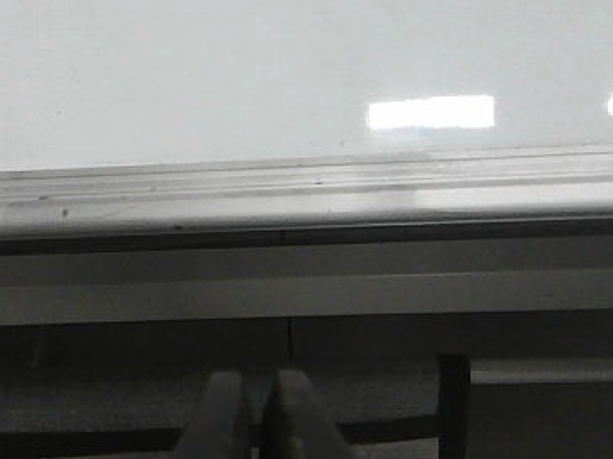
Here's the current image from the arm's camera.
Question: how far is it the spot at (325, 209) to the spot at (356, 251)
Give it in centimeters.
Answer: About 2.1 cm apart.

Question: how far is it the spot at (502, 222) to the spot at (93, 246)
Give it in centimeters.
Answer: About 12.3 cm apart.

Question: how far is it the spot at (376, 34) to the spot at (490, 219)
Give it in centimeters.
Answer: About 6.4 cm apart.

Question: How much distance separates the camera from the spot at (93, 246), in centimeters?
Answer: Close to 25.6 cm.

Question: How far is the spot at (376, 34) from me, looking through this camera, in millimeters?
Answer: I'd estimate 247 mm.

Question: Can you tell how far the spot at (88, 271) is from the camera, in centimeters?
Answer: Close to 26.5 cm.

